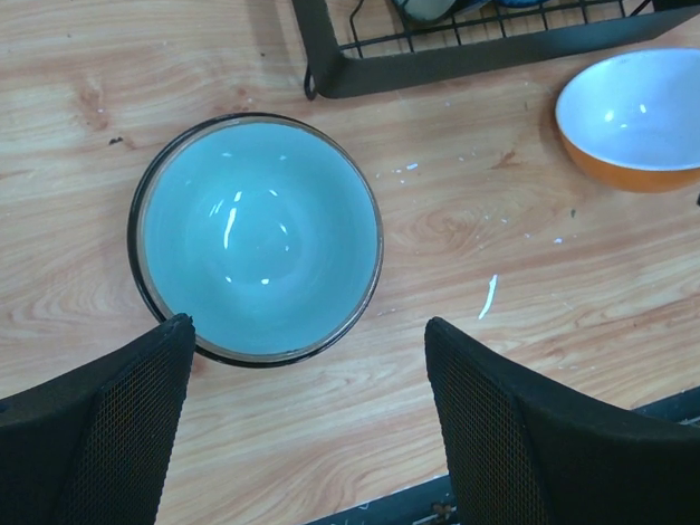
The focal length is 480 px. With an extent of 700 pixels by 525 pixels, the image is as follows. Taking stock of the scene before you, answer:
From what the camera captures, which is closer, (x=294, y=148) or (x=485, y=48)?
(x=294, y=148)

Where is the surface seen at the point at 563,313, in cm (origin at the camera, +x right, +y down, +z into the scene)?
(15.6, 3.8, 36.8)

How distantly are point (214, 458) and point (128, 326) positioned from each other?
96mm

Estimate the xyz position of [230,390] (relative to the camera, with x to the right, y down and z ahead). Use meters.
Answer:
(-0.075, 0.080, 0.294)

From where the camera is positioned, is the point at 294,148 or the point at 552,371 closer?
the point at 294,148

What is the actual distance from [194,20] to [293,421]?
0.265m

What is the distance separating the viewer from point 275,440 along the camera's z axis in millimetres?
300

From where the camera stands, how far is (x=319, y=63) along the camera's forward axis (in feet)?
0.908

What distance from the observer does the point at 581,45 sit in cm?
34.1

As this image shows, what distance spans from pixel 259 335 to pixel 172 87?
17.0cm

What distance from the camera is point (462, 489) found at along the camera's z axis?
114 millimetres

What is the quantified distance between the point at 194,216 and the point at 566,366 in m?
0.286

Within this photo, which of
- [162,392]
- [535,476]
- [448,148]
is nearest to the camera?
[535,476]

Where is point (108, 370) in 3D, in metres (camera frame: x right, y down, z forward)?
(-0.049, 0.022, 0.094)

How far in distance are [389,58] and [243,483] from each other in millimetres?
262

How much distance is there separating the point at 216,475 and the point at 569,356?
26.3 centimetres

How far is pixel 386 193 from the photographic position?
13.11 inches

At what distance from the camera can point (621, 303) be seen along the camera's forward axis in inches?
15.09

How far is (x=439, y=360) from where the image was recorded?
0.446ft

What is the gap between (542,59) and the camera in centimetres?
34.6

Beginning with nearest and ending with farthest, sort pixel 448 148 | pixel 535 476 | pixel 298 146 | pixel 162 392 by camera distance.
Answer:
1. pixel 535 476
2. pixel 162 392
3. pixel 298 146
4. pixel 448 148

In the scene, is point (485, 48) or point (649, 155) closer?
point (485, 48)

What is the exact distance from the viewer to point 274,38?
317mm
